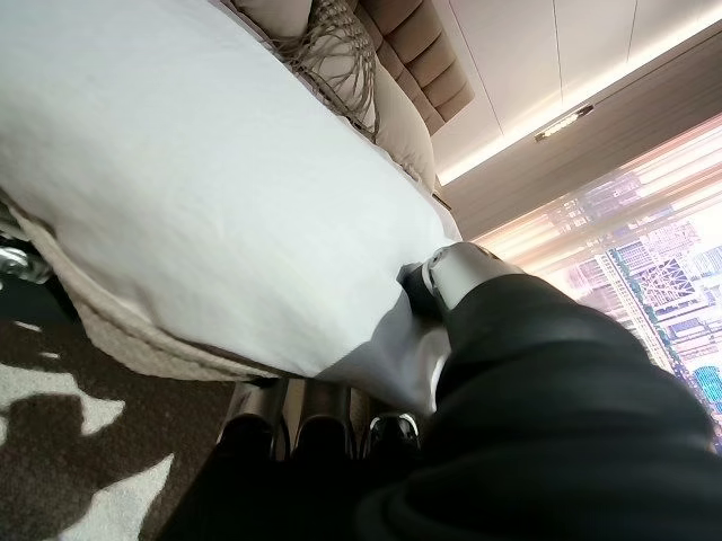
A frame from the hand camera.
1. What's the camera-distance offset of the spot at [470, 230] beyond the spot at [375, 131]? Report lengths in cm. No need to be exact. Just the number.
183
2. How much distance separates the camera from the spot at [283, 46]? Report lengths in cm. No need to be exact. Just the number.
95
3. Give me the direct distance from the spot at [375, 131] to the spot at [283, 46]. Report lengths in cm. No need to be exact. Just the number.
43
